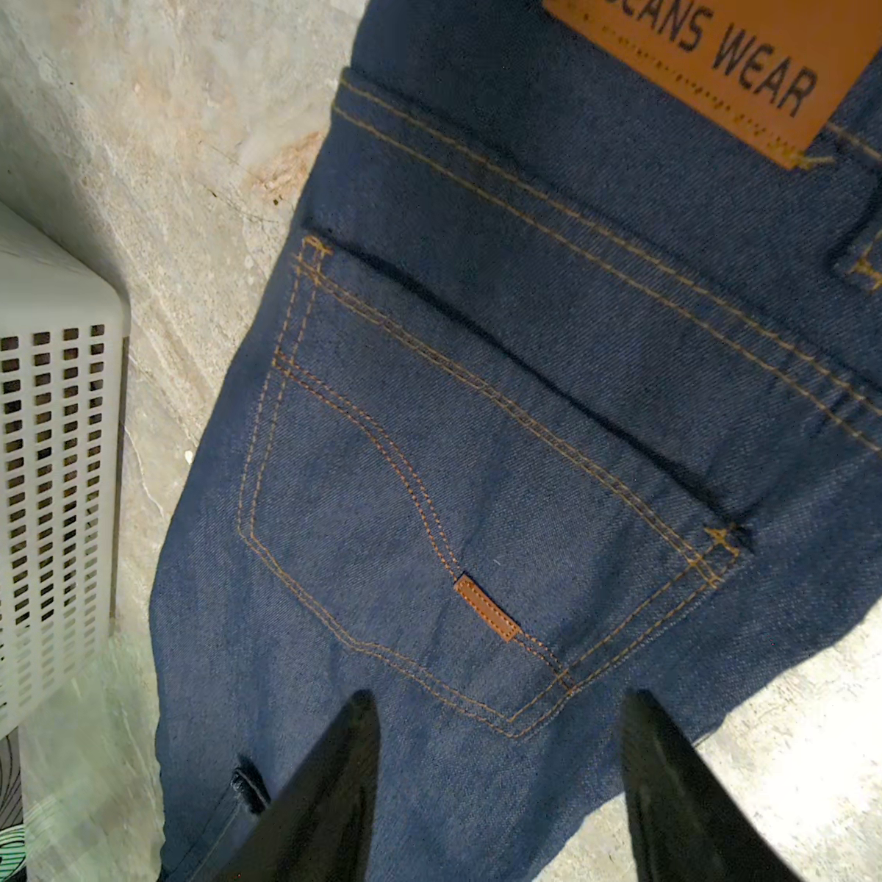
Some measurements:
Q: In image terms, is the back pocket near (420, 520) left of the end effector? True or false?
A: True.
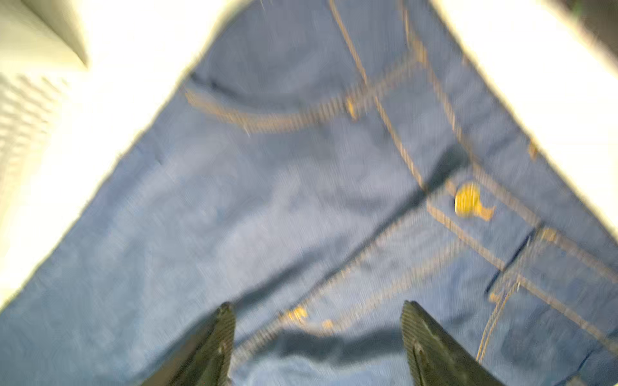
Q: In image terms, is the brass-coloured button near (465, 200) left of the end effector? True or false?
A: False.
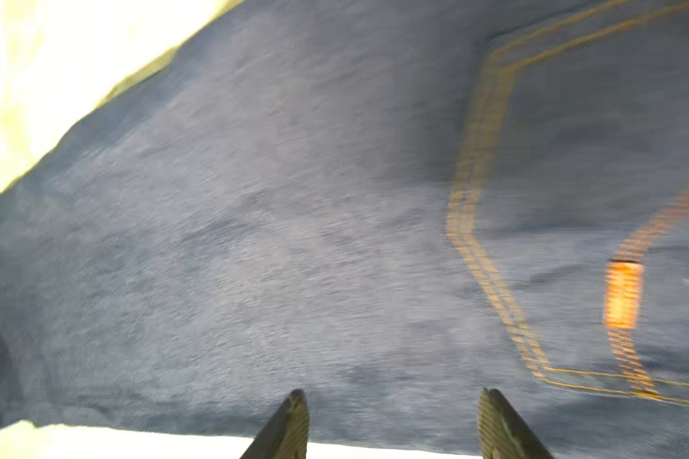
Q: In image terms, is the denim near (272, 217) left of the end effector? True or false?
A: True.
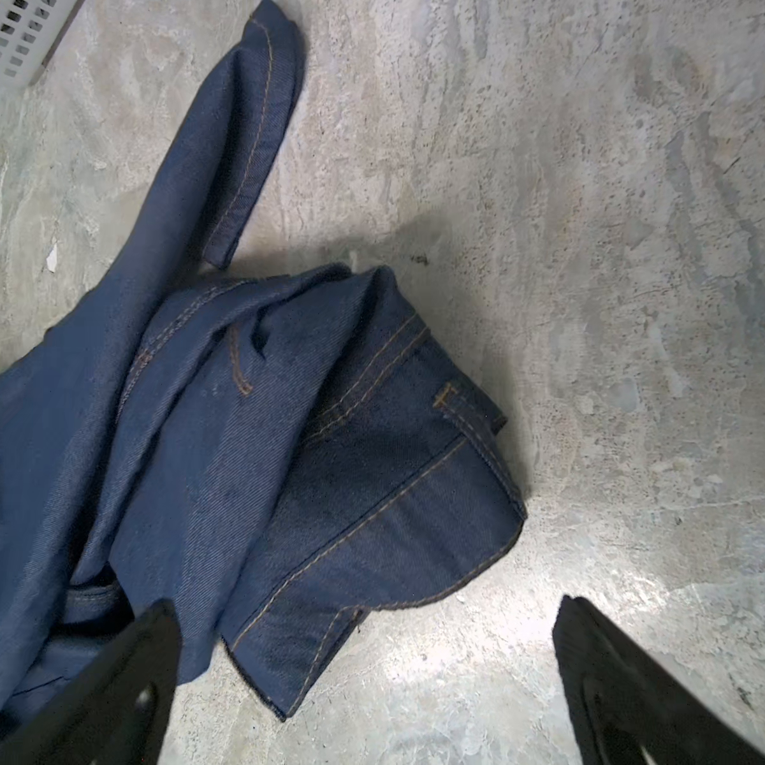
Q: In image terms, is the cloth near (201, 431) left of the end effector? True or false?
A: True.
